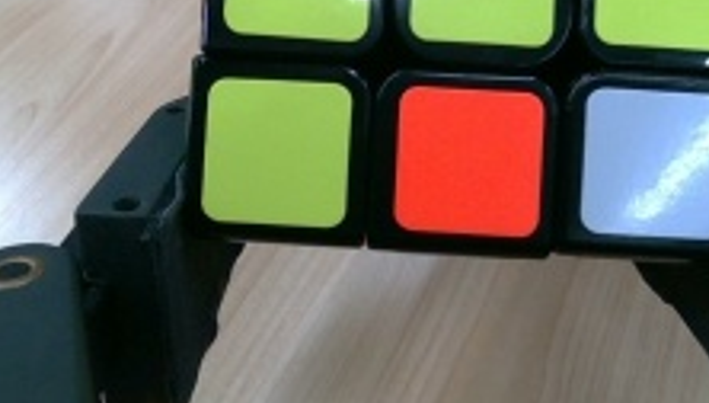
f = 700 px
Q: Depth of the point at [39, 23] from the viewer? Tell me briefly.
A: About 340 millimeters from the camera.
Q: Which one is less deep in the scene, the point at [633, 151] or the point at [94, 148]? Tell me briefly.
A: the point at [633, 151]
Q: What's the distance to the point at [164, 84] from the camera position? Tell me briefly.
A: About 286 millimeters from the camera.
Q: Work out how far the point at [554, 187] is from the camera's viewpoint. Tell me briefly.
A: Around 77 millimeters.
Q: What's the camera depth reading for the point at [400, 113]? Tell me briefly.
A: Somewhere near 76 millimeters.
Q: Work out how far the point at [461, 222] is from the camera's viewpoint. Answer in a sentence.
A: Its depth is about 77 millimeters.
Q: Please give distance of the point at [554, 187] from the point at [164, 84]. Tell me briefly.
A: Around 237 millimeters.
